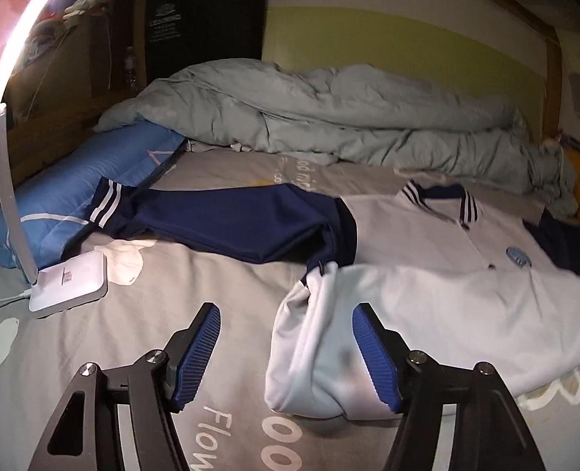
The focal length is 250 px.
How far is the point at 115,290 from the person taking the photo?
0.238 meters

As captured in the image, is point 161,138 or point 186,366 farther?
point 161,138

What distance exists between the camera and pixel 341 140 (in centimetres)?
58.8

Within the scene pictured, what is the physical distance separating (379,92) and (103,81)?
3.340 feet

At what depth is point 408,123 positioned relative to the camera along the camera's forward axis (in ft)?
1.840

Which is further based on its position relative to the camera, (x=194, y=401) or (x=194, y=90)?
(x=194, y=90)

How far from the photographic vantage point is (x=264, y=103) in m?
0.595

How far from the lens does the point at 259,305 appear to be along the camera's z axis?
0.792 ft

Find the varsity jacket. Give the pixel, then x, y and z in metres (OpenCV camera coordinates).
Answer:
(429,292), at (0.144, 0.058, 0.224)

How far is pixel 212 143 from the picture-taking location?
68.8cm

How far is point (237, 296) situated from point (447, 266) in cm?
28.3

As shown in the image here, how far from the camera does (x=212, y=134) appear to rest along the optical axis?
66.0cm

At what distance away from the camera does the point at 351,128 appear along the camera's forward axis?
1.942 feet

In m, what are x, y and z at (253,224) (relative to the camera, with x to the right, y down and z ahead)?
(-0.051, -0.015, 0.342)

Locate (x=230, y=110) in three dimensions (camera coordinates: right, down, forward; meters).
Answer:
(-0.165, -0.348, 0.623)

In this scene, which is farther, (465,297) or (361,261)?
(361,261)

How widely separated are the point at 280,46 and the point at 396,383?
1077 millimetres

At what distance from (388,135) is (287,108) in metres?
0.272
